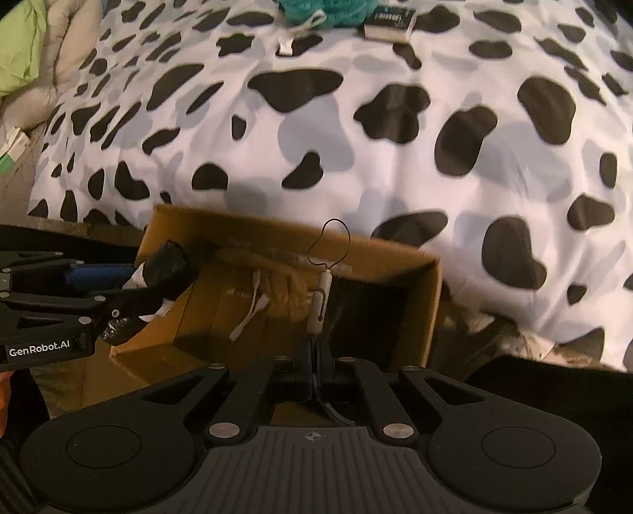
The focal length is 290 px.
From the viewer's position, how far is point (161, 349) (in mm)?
290

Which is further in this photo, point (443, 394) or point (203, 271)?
point (203, 271)

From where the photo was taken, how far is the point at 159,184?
319mm

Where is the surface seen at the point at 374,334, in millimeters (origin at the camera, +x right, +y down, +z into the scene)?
(55, 52, 256)

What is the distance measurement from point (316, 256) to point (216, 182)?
0.131 m

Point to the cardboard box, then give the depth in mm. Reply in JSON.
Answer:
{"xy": [415, 277], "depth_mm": 216}

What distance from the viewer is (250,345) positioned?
360 mm

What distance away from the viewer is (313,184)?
24.8 centimetres

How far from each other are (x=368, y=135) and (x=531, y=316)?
0.227 m

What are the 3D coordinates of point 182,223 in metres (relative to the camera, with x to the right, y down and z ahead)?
(-0.133, -0.053, 0.281)

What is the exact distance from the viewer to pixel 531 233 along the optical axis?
19.1 centimetres

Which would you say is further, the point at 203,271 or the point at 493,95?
the point at 203,271

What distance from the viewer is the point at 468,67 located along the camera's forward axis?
215 millimetres

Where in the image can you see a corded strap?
(319,301)

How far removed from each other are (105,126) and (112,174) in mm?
111

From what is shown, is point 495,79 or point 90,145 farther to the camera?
point 90,145

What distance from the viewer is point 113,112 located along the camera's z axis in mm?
354

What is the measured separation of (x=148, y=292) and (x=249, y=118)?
201 mm

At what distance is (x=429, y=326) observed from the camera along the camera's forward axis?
167mm
